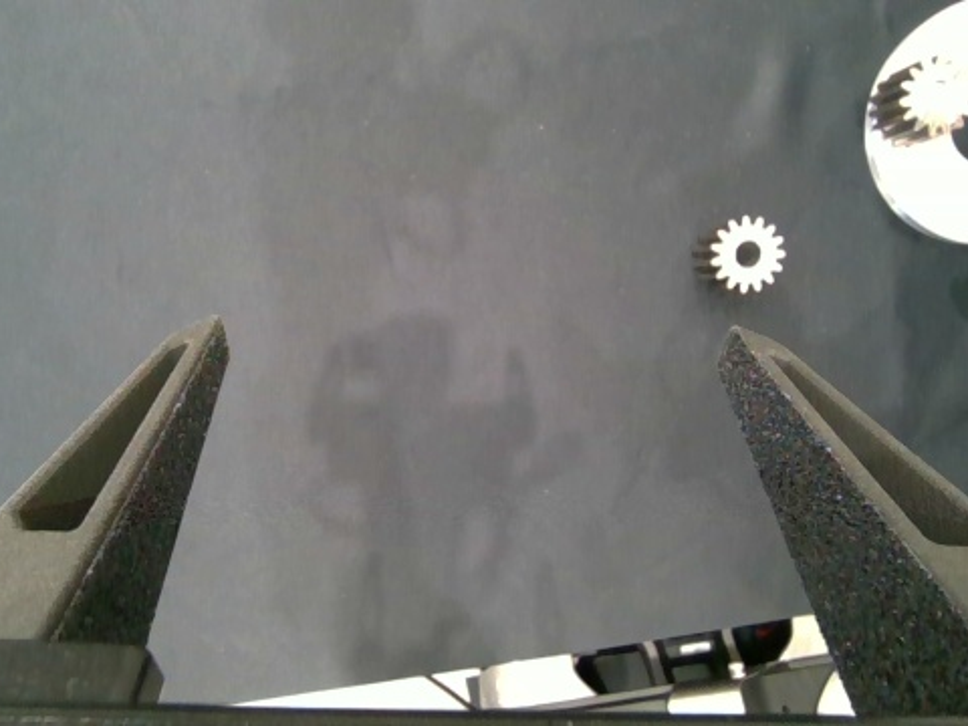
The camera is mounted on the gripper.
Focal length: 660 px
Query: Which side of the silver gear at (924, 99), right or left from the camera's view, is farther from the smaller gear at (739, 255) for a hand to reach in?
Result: right
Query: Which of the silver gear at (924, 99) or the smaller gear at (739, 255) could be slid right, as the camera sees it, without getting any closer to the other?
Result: the silver gear
